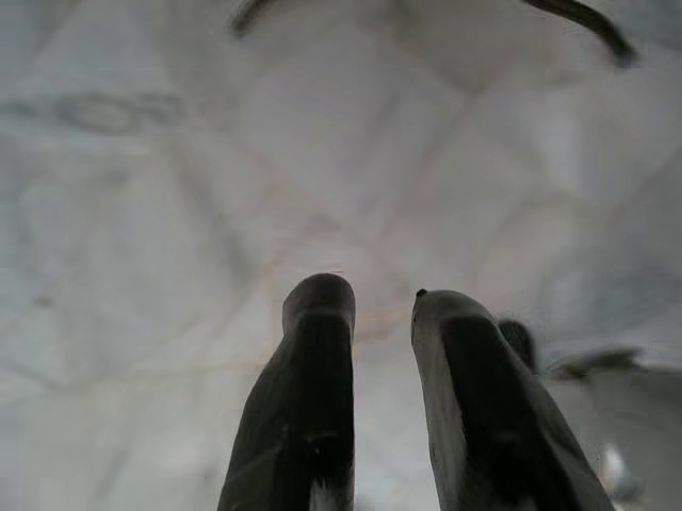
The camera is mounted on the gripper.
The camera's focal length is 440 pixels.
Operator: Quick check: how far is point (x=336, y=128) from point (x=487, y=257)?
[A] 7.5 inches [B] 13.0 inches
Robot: [B] 13.0 inches
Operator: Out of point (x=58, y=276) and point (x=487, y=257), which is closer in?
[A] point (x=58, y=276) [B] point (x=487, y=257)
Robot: [B] point (x=487, y=257)
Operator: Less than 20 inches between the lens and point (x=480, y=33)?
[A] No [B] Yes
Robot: [A] No
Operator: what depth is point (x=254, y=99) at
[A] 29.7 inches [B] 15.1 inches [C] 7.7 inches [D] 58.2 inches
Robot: [A] 29.7 inches
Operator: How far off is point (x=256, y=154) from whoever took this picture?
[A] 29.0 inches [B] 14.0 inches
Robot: [A] 29.0 inches
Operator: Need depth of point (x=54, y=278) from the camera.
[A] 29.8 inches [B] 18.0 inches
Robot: [A] 29.8 inches
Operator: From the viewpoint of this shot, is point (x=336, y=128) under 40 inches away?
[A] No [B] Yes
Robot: [B] Yes
